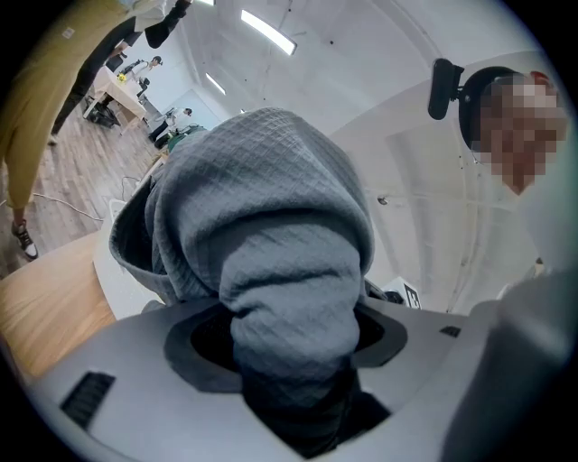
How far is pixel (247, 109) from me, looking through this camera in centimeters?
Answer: About 356 centimeters.
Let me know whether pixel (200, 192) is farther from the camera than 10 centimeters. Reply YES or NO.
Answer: NO.
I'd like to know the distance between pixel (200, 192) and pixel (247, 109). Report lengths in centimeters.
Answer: About 546 centimeters.
